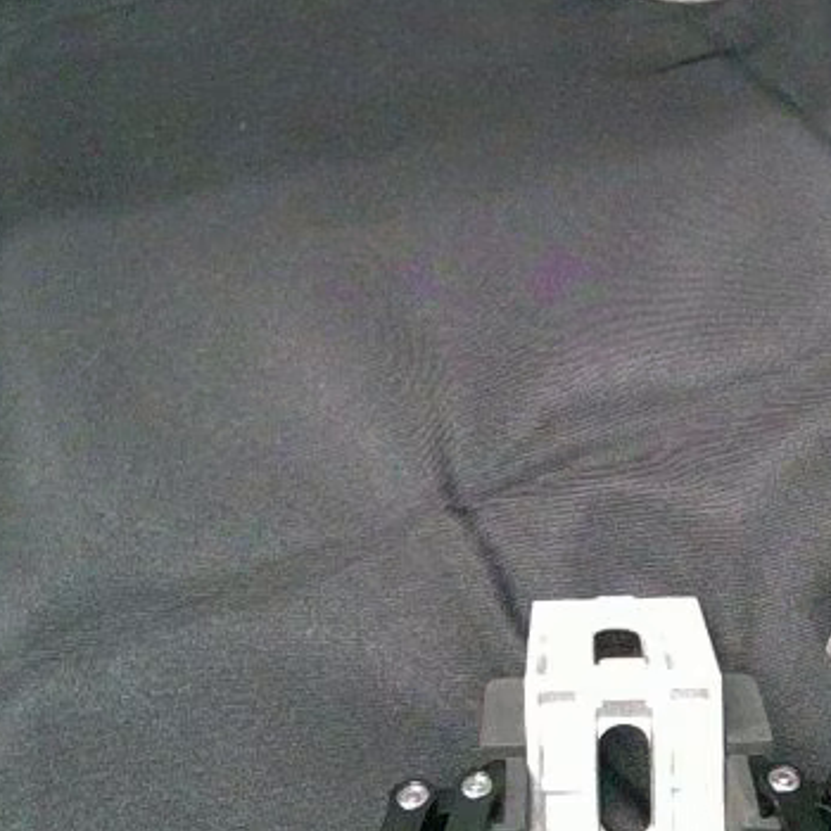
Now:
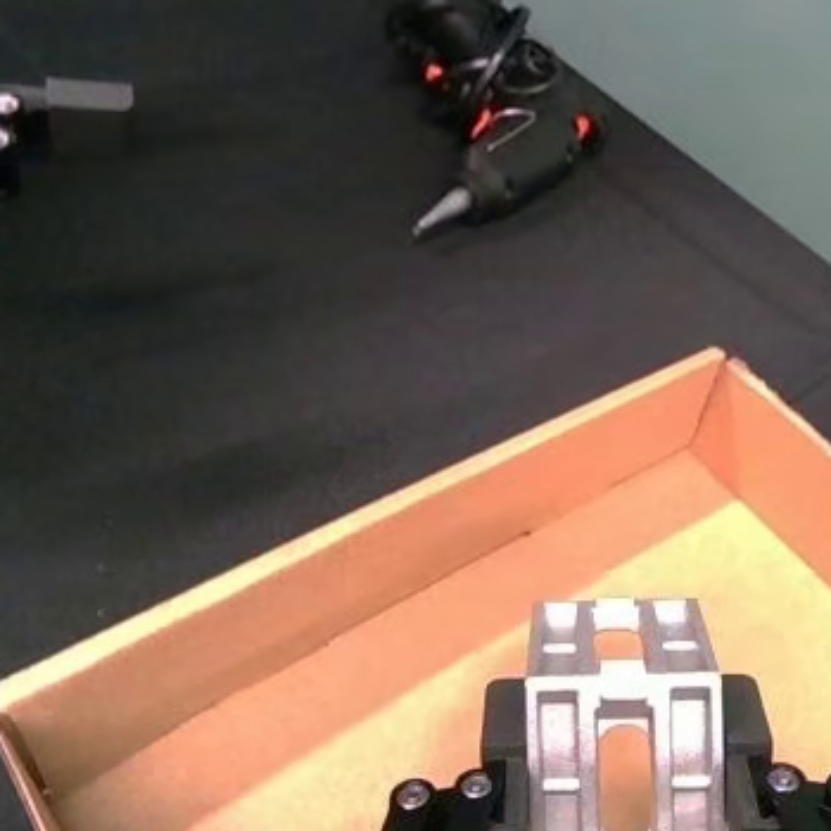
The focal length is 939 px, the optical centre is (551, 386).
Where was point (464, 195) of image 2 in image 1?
out of view
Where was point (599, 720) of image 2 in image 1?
moved
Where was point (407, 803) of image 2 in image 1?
on the gripper
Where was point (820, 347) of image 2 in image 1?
out of view
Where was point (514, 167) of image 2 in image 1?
out of view
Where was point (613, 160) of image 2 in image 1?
out of view
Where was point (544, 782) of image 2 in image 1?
moved
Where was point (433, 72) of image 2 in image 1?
out of view
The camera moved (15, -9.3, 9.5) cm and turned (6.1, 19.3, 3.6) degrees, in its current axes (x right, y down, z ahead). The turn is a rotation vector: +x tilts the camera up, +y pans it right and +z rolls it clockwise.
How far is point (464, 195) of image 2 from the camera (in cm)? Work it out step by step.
Match in image 1: out of view, so can't triangulate
Depth ≈ 35.7 cm
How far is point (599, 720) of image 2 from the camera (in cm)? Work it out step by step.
Match in image 1: it moved, so can't triangulate
Depth ≈ 14.6 cm
